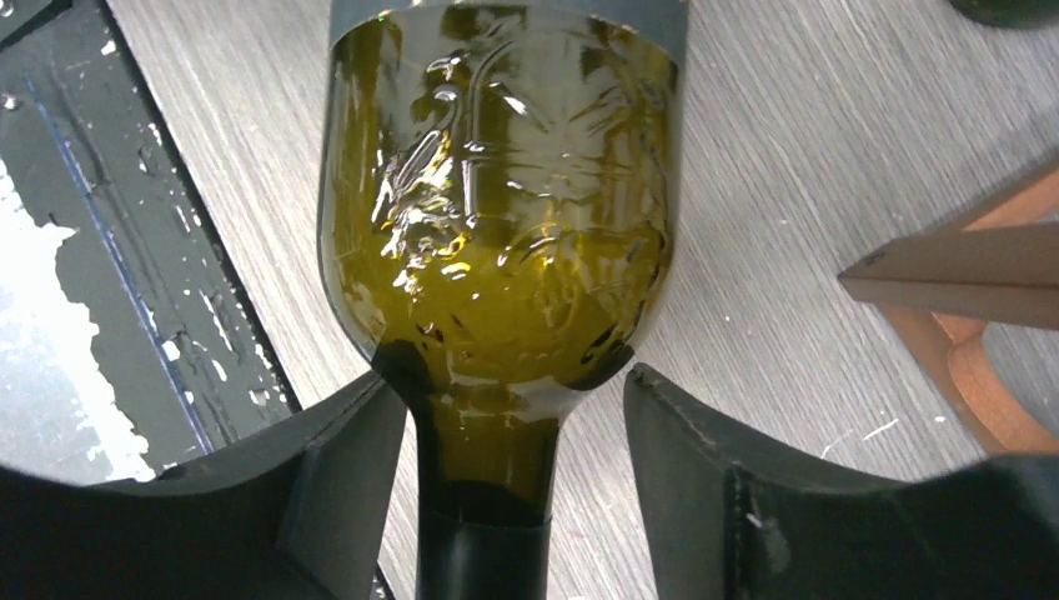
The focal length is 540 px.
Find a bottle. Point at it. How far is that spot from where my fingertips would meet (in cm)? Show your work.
Where the fingertips would meet: at (512, 372), depth ≈ 14.9 cm
Bottle: at (501, 168), depth ≈ 9.0 cm
Forward = object depth − fingertip depth = 9.0 − 14.9 = -5.9 cm
Right of the fingertips ≈ -0.1 cm
Down from the fingertips ≈ -4.1 cm
Total distance = √(forward² + right² + down²) = √((-5.9)² + (-0.1)² + (-4.1)²) = 7.2 cm
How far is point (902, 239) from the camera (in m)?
0.231
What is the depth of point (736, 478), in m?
0.072
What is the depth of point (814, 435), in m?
0.254
